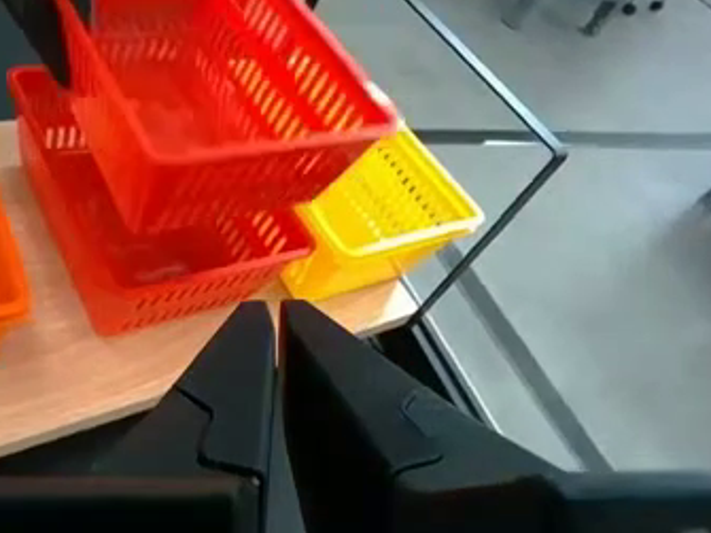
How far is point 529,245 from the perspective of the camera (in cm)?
233.5

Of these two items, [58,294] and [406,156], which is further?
[406,156]

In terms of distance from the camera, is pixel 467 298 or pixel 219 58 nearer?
pixel 219 58

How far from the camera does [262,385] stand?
0.076m

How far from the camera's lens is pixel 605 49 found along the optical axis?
12.250ft

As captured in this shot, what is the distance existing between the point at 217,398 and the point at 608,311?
2340mm

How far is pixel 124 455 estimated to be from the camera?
2.34 inches

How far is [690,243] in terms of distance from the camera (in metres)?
2.782

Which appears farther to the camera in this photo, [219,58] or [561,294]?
[561,294]

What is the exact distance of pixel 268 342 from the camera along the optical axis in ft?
0.289

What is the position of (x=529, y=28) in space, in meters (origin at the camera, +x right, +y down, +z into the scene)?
(0.825, -1.160, 3.501)

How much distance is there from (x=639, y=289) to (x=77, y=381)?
2359mm

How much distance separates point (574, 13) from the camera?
3833 mm

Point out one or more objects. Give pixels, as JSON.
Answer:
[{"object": "red basket", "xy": [164, 268]}]

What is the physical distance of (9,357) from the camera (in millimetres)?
295

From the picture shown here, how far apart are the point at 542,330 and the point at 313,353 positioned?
2.066 m

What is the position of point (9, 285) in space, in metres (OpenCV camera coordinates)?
(-0.137, 0.008, 0.254)

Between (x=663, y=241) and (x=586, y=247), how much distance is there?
0.403 m
